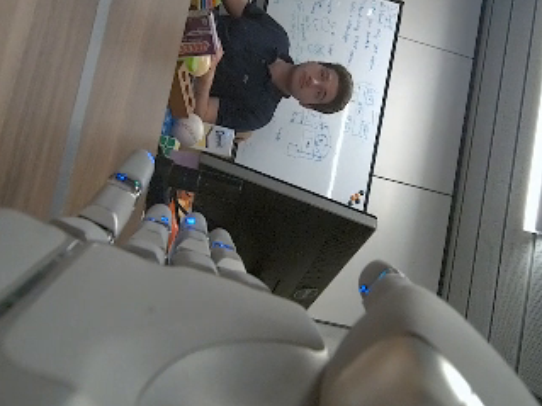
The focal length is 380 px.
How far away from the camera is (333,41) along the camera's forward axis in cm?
201.9

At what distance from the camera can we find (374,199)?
2.33 metres

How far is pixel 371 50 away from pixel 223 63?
1.03 m

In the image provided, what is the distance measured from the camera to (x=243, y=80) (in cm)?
143.6

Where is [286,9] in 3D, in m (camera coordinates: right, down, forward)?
(0.085, -0.971, 1.979)

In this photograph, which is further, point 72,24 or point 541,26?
point 541,26

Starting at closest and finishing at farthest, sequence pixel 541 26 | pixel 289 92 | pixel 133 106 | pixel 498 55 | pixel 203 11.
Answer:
pixel 133 106
pixel 203 11
pixel 289 92
pixel 541 26
pixel 498 55

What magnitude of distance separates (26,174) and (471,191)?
2430 millimetres

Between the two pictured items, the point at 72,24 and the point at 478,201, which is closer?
the point at 72,24

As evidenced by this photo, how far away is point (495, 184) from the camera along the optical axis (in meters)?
2.04

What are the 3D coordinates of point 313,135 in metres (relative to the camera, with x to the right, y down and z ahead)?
(0.232, -0.344, 2.016)

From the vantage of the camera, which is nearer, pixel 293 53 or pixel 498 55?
pixel 293 53

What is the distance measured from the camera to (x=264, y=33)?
1468 mm

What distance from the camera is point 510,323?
1.80m

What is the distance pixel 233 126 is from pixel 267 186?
2.691 feet

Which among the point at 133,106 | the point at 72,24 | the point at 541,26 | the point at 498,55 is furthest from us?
the point at 498,55

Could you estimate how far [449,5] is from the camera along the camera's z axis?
2.37 m

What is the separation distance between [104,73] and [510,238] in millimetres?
2095

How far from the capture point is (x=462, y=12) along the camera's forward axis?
2384 mm

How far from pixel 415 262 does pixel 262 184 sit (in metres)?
1.93

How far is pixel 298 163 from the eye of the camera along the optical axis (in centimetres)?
201.1

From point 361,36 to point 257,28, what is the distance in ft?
2.73

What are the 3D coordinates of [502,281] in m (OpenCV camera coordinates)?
(1.162, 0.358, 1.897)
